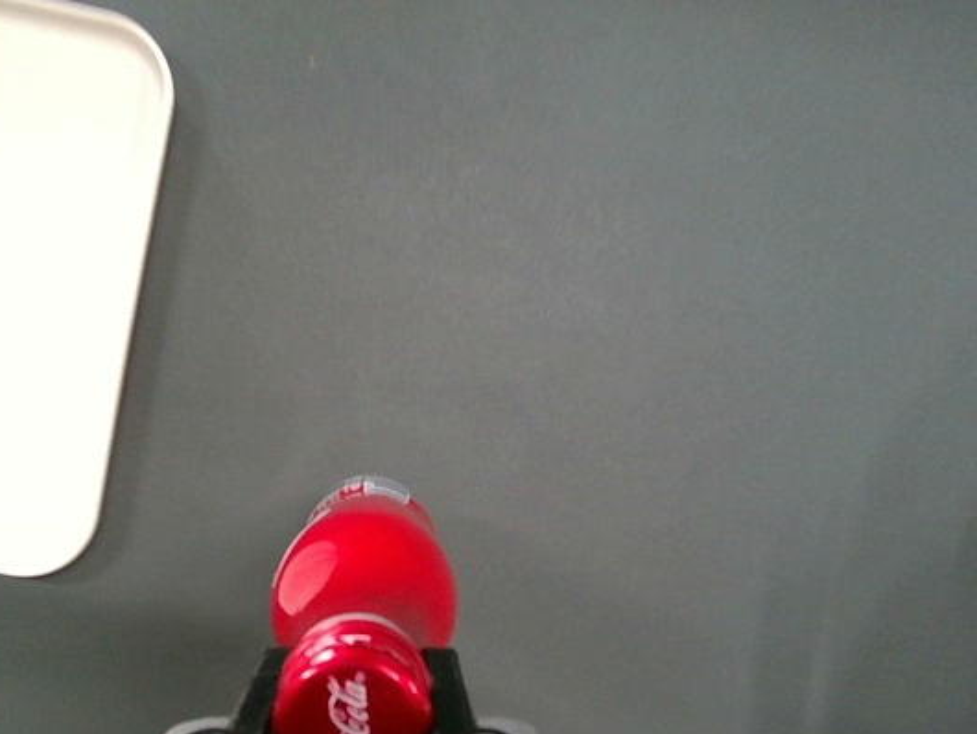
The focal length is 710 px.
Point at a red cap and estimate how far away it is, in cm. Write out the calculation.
Pixel: (353, 710)
Edges: (273, 707), (430, 707)
Size in the image = 430 - 273 = 157 px
Actual size ≈ 2.5 cm
Distance = focal length × actual size / size in the image = 710 × 2.5 / 157 = 11.3 cm
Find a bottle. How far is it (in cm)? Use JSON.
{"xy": [364, 589], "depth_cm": 15.0}
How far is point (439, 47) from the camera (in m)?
0.331
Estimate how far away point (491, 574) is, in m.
0.342
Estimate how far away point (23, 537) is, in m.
0.327
